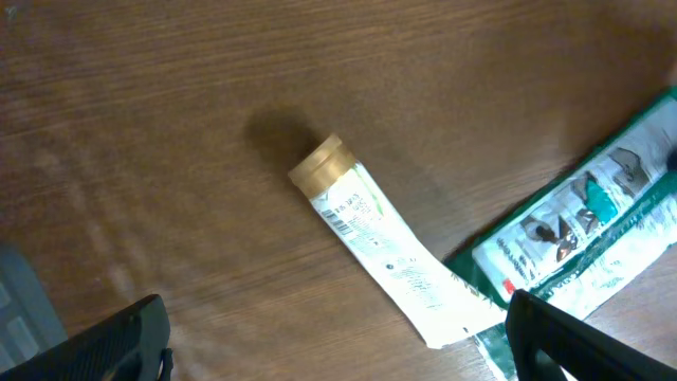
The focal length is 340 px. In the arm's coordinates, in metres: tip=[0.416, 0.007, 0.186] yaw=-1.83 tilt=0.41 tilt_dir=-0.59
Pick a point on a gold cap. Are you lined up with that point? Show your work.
Gold cap: at (330, 162)
Where the gripper would land: (306, 214)
Gap right in the image: about 0.014 m
Gap up in the image: about 0.043 m
Image right, in the arm's axes = (cos(yaw), sin(yaw)) = (cos(-1.83), sin(-1.83)) = (-0.256, -0.967)
Image up, in the arm's axes = (-sin(yaw), cos(yaw)) = (0.967, -0.256)
Move = gap right * image right + gap up * image up = 0.014 * (-0.256, -0.967) + 0.043 * (0.967, -0.256) = (0.038, -0.025) m
New position = tip + move = (0.416, 0.007) + (0.038, -0.025) = (0.454, -0.018) m
Length of the move = sqrt(0.038^2 + (-0.025)^2) = 0.045 m
Lined up (within 0.02 m)? 0.045 >= 0.02, so no
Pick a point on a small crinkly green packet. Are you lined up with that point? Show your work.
Small crinkly green packet: at (582, 238)
Where the gripper would land: (306, 214)
Gap right in the image: about 0.260 m
Gap up in the image: about -0.024 m
Image right, in the arm's axes = (cos(yaw), sin(yaw)) = (cos(-1.83), sin(-1.83)) = (-0.256, -0.967)
Image up, in the arm's axes = (-sin(yaw), cos(yaw)) = (0.967, -0.256)
Move = gap right * image right + gap up * image up = 0.260 * (-0.256, -0.967) + (-0.024) * (0.967, -0.256) = (-0.090, -0.245) m
New position = tip + move = (0.416, 0.007) + (-0.090, -0.245) = (0.326, -0.238) m
Length of the move = sqrt((-0.090)^2 + (-0.245)^2) = 0.261 m
Lined up (within 0.02 m)? 0.261 >= 0.02, so no
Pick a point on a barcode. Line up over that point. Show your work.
Barcode: at (342, 227)
Where the gripper would land: (306, 214)
Gap right in the image: about 0.025 m
Gap up in the image: about -0.004 m
Image right, in the arm's axes = (cos(yaw), sin(yaw)) = (cos(-1.83), sin(-1.83)) = (-0.256, -0.967)
Image up, in the arm's axes = (-sin(yaw), cos(yaw)) = (0.967, -0.256)
Move = gap right * image right + gap up * image up = 0.025 * (-0.256, -0.967) + (-0.004) * (0.967, -0.256) = (-0.010, -0.023) m
New position = tip + move = (0.416, 0.007) + (-0.010, -0.023) = (0.406, -0.016) m
Length of the move = sqrt((-0.010)^2 + (-0.023)^2) = 0.025 m
Lined up before the move (within 0.02 m)? 0.025 >= 0.02, so no
